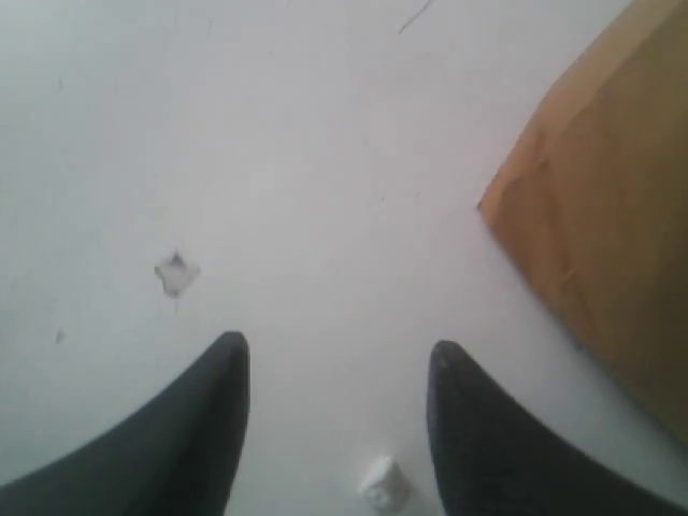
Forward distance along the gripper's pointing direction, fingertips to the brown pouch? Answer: 9.4 cm
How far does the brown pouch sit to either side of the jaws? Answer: right: 9.5 cm
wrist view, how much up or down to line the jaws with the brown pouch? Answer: up: 1.1 cm
